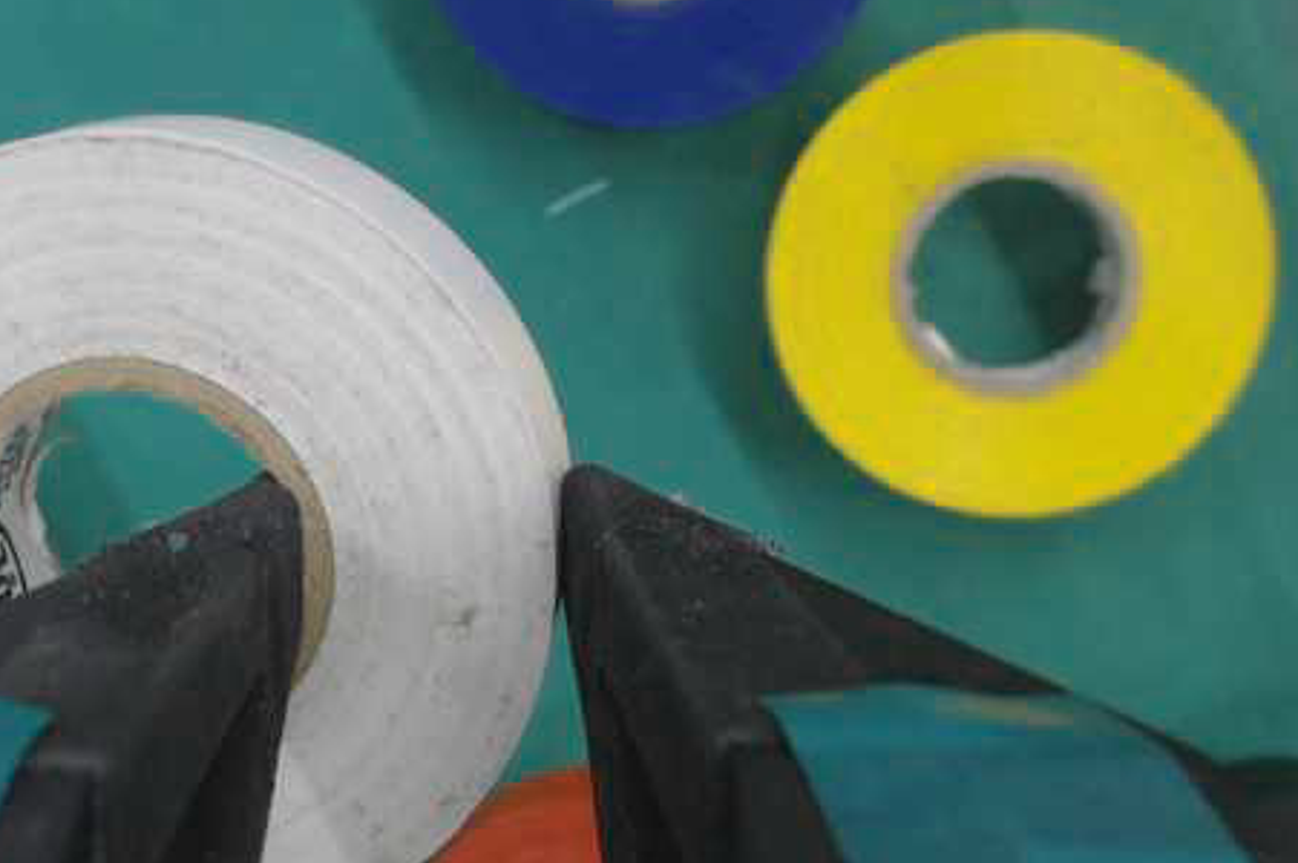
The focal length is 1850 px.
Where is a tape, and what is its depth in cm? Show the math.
Position in the image: (1057, 432)
Edges: (767, 274), (1273, 274)
Span in the image = 1273 - 767 = 506 px
Physical span ≈ 7.5 cm
Distance from the camera = focal length · physical span / span in the image = 1850 · 7.5 / 506 = 27.4 cm
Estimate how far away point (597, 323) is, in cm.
31.4
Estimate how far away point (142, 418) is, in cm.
33.2
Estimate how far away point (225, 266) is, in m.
0.15
